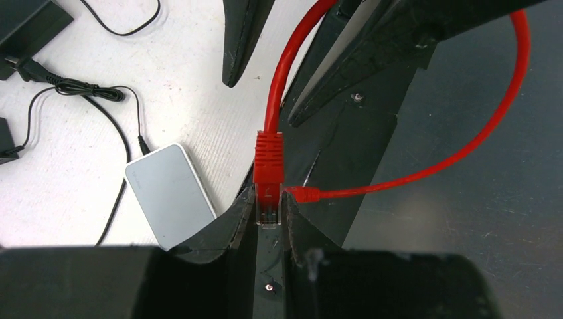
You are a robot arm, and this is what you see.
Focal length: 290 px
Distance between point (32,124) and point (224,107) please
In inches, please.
As the crow flies, point (32,124) to point (224,107) is 8.5 inches.

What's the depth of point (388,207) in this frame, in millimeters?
From where the picture was taken, point (388,207) is about 338 millimeters away.

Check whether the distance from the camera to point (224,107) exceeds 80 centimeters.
no

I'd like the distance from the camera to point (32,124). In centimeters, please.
Point (32,124) has a depth from the camera of 32.0 centimeters.

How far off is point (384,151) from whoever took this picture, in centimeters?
Seen from the camera, point (384,151) lies at a depth of 33.9 centimeters.

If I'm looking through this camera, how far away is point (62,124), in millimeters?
Point (62,124) appears at a camera distance of 321 millimeters.

